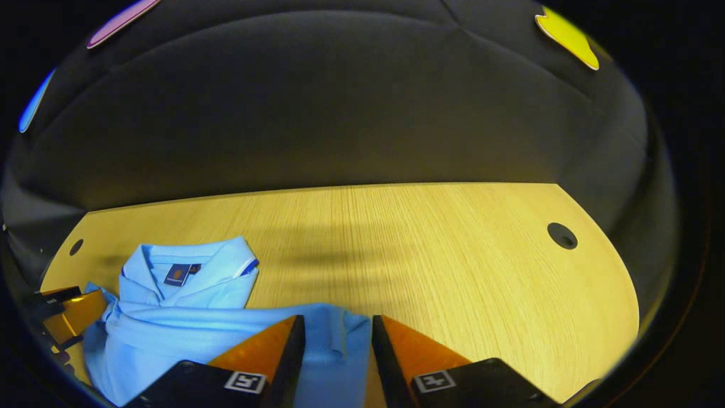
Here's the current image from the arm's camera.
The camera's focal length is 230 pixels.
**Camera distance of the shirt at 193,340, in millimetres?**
Close to 109 millimetres.

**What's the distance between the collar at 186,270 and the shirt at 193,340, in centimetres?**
Best guess: 9 centimetres.

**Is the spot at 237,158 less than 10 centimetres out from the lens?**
no

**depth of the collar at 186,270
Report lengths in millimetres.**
I'd estimate 174 millimetres.

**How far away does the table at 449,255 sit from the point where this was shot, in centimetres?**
21 centimetres, roughly.

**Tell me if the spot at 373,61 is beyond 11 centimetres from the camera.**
yes

